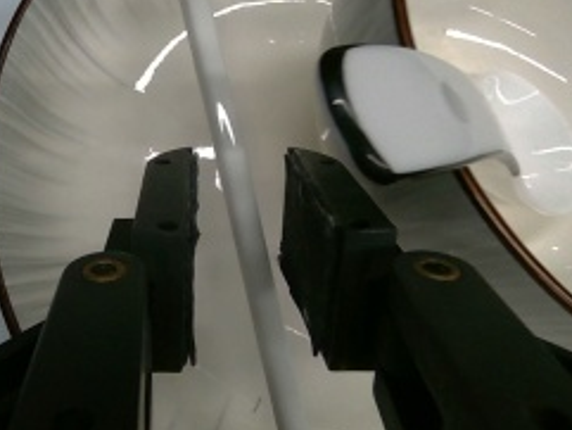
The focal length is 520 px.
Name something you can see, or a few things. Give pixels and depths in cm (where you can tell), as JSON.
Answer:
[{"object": "thin white chopstick", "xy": [231, 186]}, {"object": "white spoon", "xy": [428, 115], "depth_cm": 6.4}]

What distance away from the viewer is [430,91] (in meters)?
0.067

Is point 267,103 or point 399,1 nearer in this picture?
point 399,1

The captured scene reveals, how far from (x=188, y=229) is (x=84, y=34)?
0.229 feet

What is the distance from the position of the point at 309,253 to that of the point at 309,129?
0.247 ft

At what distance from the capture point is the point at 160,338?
0.072m

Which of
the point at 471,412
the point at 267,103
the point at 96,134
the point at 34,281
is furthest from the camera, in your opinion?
the point at 267,103

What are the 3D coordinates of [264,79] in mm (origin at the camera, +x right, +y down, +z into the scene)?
(-7, -40, 152)

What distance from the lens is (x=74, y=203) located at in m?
0.116

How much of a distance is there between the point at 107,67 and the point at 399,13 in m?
0.077

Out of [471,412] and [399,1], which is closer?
[471,412]

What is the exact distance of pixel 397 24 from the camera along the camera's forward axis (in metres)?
0.083

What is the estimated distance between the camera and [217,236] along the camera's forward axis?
132 millimetres

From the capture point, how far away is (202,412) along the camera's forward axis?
119mm

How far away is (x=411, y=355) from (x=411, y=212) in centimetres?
2.5

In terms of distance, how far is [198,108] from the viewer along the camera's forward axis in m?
0.141

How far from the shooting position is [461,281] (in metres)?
0.072

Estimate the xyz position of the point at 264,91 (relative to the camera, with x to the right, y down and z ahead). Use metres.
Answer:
(-0.007, -0.036, 0.152)
